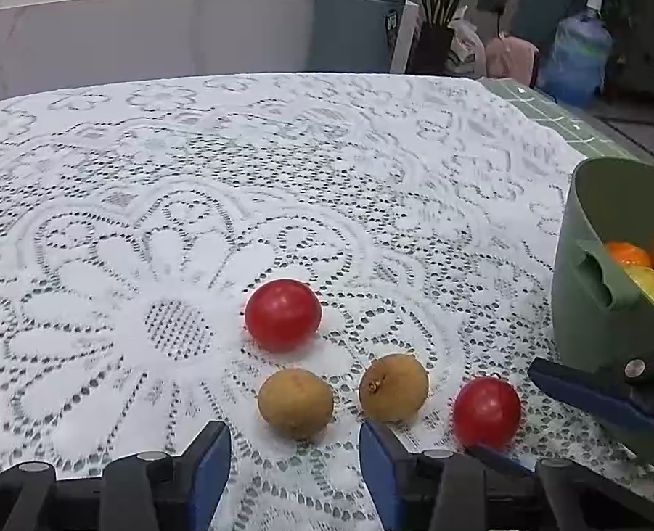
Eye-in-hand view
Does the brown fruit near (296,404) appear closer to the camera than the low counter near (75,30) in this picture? yes
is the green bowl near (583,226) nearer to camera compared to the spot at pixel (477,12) yes
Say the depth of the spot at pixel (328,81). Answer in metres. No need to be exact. 0.52m
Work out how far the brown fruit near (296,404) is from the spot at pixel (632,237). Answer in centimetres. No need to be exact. 24cm
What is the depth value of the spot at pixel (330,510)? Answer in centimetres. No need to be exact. 17cm
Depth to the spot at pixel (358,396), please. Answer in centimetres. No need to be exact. 21cm
